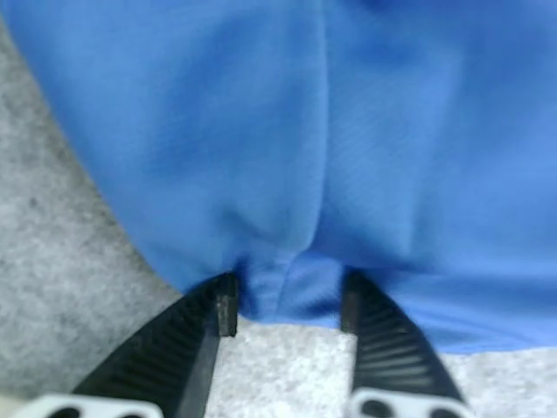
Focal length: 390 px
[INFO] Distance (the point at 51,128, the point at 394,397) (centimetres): 10.1
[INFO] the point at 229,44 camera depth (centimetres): 9.4
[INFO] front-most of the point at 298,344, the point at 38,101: point at 38,101
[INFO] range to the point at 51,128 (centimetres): 10.0
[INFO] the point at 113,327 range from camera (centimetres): 11.9
